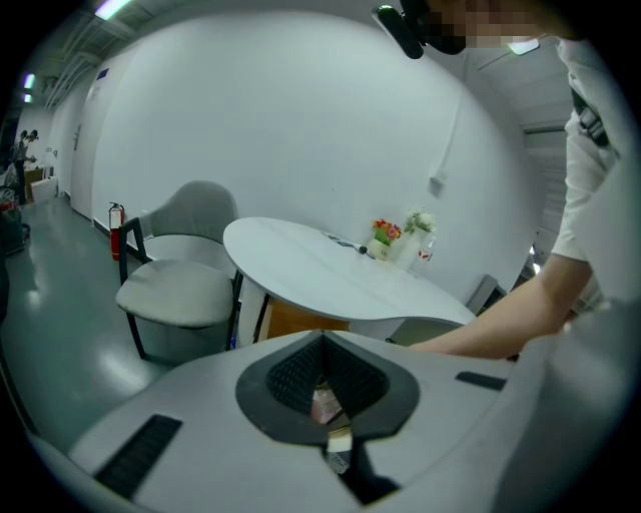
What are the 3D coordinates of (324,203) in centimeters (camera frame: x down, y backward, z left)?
(-26.9, -75.6, -1.9)

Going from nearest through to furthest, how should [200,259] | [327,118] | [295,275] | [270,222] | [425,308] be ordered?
[295,275] < [425,308] < [270,222] < [327,118] < [200,259]

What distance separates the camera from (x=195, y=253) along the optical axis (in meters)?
0.805

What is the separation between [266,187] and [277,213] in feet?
0.482

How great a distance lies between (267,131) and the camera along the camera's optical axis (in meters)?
0.614

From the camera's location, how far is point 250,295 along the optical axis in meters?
0.442

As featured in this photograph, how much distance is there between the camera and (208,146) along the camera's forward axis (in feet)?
2.005

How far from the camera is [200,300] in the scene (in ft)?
1.508

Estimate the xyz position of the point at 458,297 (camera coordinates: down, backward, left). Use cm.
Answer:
(35.4, -100.7, -118.3)

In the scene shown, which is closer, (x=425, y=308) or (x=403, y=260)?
(x=425, y=308)

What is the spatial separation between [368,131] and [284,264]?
794mm

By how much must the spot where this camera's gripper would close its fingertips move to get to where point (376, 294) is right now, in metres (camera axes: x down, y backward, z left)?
(0.040, -0.239, -0.128)

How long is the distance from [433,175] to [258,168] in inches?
37.80

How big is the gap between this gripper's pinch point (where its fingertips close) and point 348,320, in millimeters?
135

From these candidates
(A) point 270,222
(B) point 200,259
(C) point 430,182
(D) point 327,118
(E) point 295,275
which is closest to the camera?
(E) point 295,275

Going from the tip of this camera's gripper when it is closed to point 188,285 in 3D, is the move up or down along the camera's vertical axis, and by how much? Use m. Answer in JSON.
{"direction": "down", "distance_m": 0.063}

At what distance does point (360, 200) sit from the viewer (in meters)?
0.753

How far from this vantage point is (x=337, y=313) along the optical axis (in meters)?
0.228

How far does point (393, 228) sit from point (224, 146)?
97.3cm

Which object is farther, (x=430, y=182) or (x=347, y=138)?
(x=430, y=182)

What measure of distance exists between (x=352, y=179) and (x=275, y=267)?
64.9 cm

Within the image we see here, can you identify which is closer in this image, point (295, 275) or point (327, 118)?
point (295, 275)

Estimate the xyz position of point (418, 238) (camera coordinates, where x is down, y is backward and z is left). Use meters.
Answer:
(-0.091, -0.730, -0.528)

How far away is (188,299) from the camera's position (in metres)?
0.434

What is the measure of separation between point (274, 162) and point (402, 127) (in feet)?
2.327

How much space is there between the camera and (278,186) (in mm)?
717

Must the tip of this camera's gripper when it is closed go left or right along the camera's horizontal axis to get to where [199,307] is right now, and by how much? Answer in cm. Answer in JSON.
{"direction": "left", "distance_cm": 43.1}
